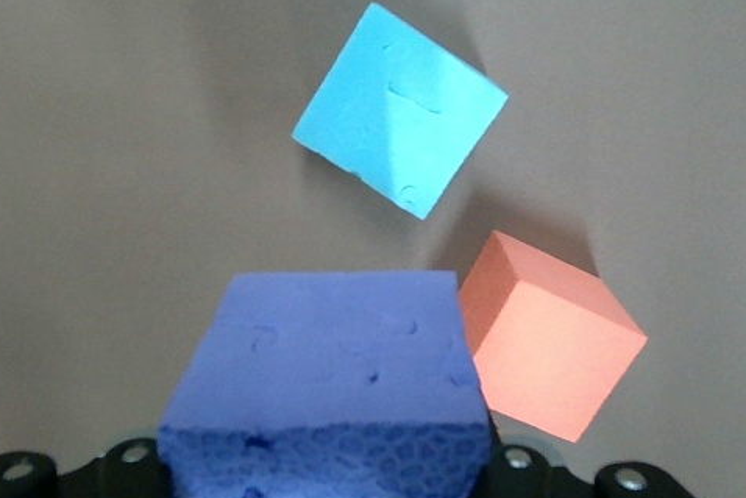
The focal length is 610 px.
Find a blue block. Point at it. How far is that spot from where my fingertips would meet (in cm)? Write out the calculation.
Where the fingertips would meet: at (343, 419), depth ≈ 16.4 cm
Blue block: at (398, 113), depth ≈ 22.6 cm
Ahead = object depth − fingertip depth = 22.6 − 16.4 = 6.2 cm
Right of the fingertips ≈ 1.7 cm
Down from the fingertips ≈ -9.1 cm
Total distance = √(ahead² + right² + down²) = √(6.2² + 1.7² + (-9.1)²) = 11.1 cm
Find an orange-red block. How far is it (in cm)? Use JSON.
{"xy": [554, 341], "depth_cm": 25.1}
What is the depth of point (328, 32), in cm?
27.5
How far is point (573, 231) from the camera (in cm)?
30.0
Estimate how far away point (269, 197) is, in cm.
29.8
